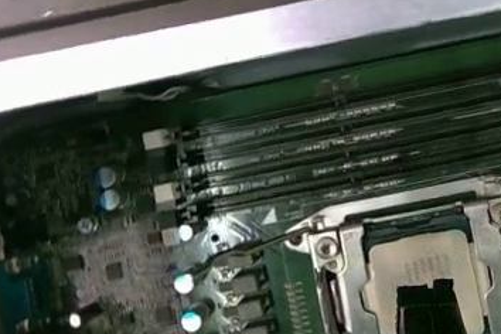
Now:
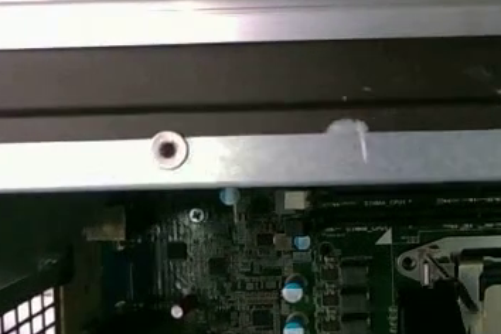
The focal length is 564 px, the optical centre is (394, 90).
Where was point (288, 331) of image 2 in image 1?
[185, 322]
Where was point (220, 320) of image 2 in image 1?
[124, 323]
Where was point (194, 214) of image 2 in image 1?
[83, 224]
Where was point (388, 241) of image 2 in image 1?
[273, 220]
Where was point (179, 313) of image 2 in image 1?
[77, 322]
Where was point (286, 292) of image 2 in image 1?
[178, 284]
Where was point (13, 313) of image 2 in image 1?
out of view
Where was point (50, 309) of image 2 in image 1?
out of view
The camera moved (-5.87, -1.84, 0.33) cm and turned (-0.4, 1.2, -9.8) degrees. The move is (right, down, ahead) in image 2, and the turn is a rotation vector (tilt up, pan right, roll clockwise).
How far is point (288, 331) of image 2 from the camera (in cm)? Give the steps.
Same point in image 1: (185, 322)
Lens distortion: small
Without the rotation = (185, 322) rotated by (0.4, -1.2, 9.8) degrees = (136, 279)
Disparity in x = 136 − 288 = -152 px
Pixels from centre = 136 − 394 = -258 px
Depth = (focal length × move right − pixels from centre × move ahead) ÷ disparity = (564 × (-5.87) − (-258) × 0.33) ÷ (-152) = (-3310.68 − (-85.14)) ÷ (-152) = -3225.54 ÷ (-152) = 21.2 cm
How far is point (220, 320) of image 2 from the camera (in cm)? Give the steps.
Same point in image 1: (124, 323)
Lens distortion: small
Without the rotation = (124, 323) rotated by (0.4, -1.2, 9.8) degrees = (74, 270)
Disparity in x = 74 − 220 = -146 px
Pixels from centre = 74 − 394 = -320 px
Depth = (focal length × move right − pixels from centre × move ahead) ÷ disparity = (564 × (-5.87) − (-320) × 0.33) ÷ (-146) = (-3310.68 − (-105.6)) ÷ (-146) = -3205.08 ÷ (-146) = 22.0 cm
